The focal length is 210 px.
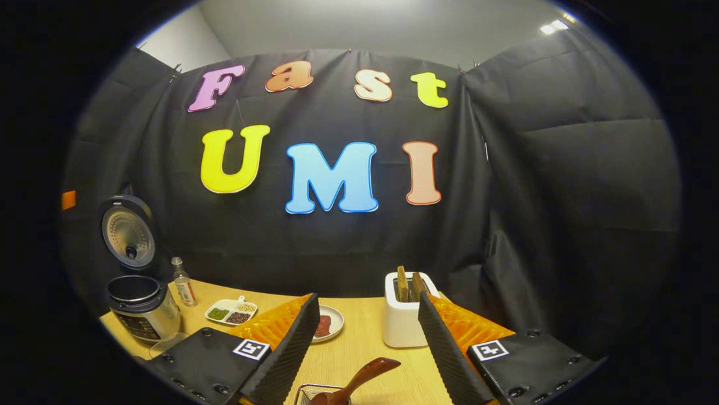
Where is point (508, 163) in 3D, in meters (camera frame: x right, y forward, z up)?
(0.625, 0.699, 0.193)

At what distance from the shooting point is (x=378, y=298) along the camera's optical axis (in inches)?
26.08

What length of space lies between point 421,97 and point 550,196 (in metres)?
0.797

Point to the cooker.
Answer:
[139,305]

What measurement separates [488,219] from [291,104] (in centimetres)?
107.4

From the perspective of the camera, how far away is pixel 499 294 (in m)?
0.644

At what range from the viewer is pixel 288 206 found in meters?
0.785

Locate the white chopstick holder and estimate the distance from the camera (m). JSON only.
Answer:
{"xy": [403, 322], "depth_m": 0.357}

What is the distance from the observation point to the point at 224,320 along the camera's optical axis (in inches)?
16.76

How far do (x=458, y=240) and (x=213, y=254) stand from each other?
3.642 ft

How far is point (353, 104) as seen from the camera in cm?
85.0

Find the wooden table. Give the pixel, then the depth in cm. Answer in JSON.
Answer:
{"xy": [370, 348], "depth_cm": 38.1}

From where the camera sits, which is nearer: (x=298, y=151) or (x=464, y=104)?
(x=298, y=151)

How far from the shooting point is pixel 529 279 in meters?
0.541

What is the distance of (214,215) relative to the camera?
71.9 cm

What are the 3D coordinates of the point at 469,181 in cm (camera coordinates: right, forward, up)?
(50.7, 86.9, 11.3)

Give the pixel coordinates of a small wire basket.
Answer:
[303,401]

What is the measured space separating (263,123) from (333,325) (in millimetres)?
903

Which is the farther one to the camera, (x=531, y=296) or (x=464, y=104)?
(x=464, y=104)

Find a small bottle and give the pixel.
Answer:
(181, 282)

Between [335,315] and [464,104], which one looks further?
[464,104]

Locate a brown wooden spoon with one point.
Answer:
(352, 387)

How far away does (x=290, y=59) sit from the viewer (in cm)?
82.6
